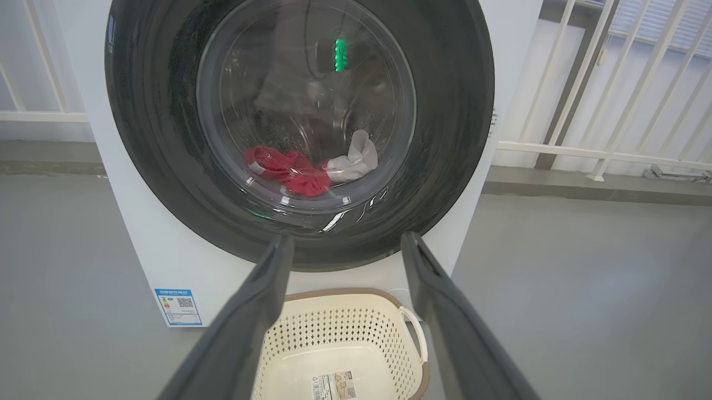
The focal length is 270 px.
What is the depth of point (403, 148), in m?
0.39
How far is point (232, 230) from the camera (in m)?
0.39
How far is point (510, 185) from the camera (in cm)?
121.9
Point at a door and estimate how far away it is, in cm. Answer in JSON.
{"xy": [450, 110], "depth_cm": 33.1}
